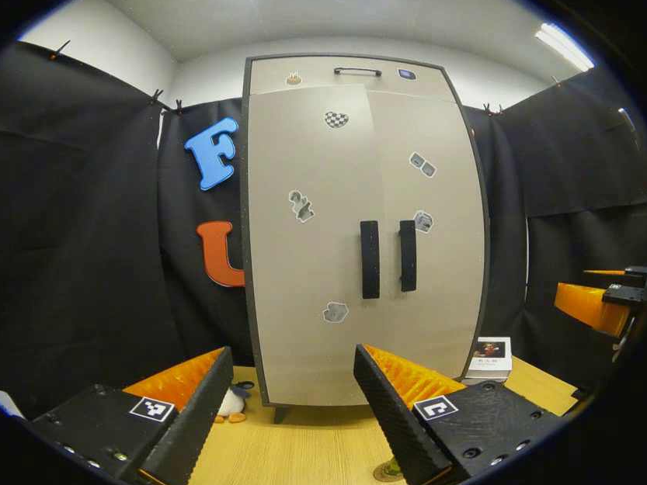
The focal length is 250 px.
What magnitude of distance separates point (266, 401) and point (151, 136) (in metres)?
1.269

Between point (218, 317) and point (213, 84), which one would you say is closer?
point (218, 317)

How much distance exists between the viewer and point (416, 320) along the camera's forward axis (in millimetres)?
457

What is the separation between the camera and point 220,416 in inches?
22.19

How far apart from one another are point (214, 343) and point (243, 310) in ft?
0.882

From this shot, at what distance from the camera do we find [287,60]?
1.481ft

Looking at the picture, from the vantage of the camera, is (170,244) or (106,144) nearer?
(106,144)

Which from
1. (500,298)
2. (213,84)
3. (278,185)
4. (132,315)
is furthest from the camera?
(213,84)

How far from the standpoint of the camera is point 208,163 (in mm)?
1024

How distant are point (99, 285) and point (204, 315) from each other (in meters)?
0.534

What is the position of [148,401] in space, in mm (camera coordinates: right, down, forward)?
(-64, 71, 58)

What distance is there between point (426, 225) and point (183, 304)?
3.580 ft

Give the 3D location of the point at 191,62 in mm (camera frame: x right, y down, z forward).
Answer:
(-1000, -1674, 1275)

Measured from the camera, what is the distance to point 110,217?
66.6cm

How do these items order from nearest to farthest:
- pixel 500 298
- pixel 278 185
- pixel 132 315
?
pixel 278 185 → pixel 132 315 → pixel 500 298

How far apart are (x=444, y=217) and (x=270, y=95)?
1.539 ft

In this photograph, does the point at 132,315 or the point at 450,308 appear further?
the point at 132,315

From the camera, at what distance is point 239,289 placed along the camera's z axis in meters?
1.045

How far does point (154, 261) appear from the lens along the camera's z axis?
2.957 feet

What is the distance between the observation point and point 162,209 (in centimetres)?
97.2

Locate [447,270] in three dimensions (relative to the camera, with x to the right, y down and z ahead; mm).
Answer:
(253, 64, 456)

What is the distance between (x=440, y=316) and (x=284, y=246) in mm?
360

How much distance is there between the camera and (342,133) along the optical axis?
446mm
